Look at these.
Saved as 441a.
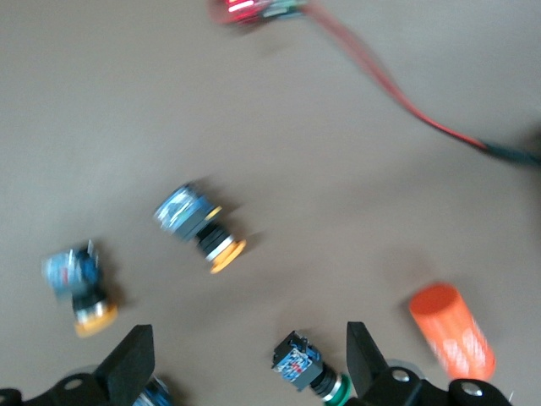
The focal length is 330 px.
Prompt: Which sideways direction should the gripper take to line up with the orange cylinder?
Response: right

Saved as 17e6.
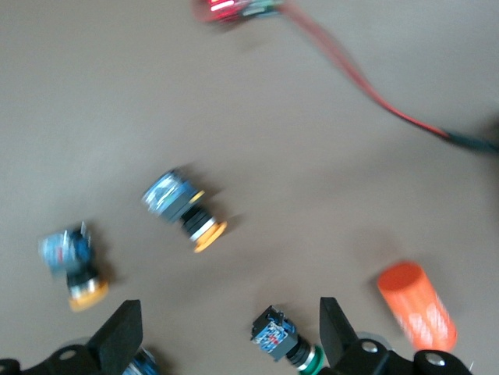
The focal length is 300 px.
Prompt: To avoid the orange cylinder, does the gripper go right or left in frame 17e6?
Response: left

